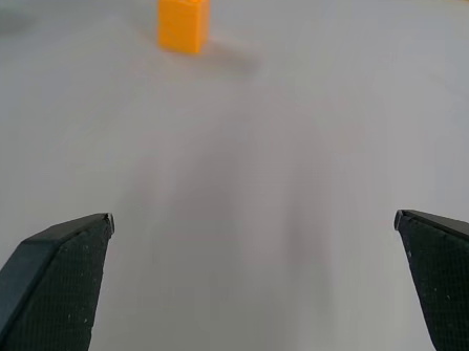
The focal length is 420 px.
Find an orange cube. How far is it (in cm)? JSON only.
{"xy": [184, 6], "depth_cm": 28.2}
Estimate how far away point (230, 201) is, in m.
0.214
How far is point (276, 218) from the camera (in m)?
0.211
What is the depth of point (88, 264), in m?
0.088
